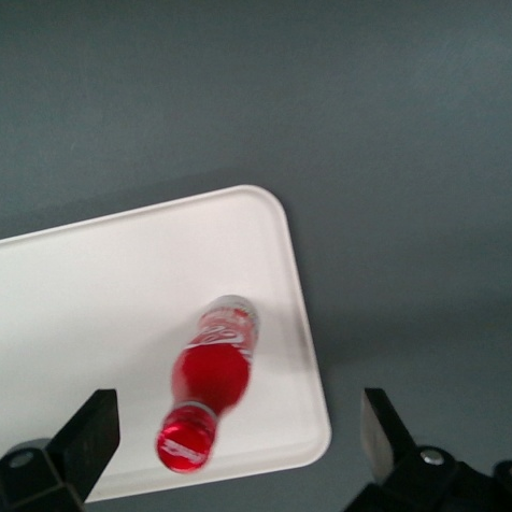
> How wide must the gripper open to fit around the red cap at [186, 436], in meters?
About 0.026 m across.
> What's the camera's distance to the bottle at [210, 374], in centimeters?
Around 24.3 cm.
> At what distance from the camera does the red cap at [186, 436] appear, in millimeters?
Around 200 mm.
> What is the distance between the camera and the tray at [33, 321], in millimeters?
Somewhere near 381 mm.
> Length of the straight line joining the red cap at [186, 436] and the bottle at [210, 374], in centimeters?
Roughly 4.7 cm in a straight line.
